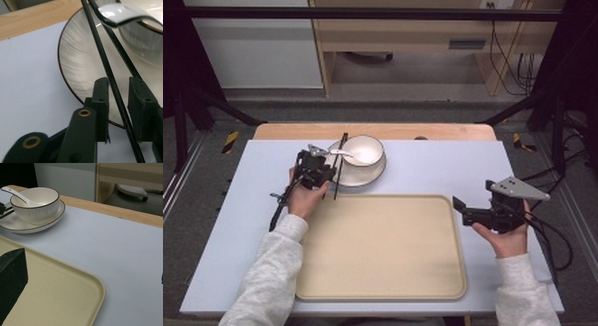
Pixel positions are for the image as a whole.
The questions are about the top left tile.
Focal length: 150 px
Which sits in front relative to the camera, the chopsticks @ column 113, row 81 or the plate @ column 81, row 64? the chopsticks
Tell me: the surface at column 11, row 122 or the spoon @ column 122, row 15, which is nearer the camera? the spoon @ column 122, row 15
I need to know: is the surface at column 41, row 138 nearer the camera than the surface at column 72, row 66 is? yes
How far does the surface at column 121, row 156 lie from the point of view of this shot? A rough figure will do. Say it as you would aloud. one hundred eighteen millimetres
What's the depth of the surface at column 57, row 100 in this frame? A rough figure will do. Say it as you would aloud. one hundred fifty-four millimetres
I'd like the distance from the camera to the surface at column 149, row 58. A rough figure will do. Say it as you would aloud. one hundred twelve millimetres
How far does the camera sit from the surface at column 3, row 12? A rough figure will do. Say it as you would aloud. one thousand one hundred sixty-four millimetres
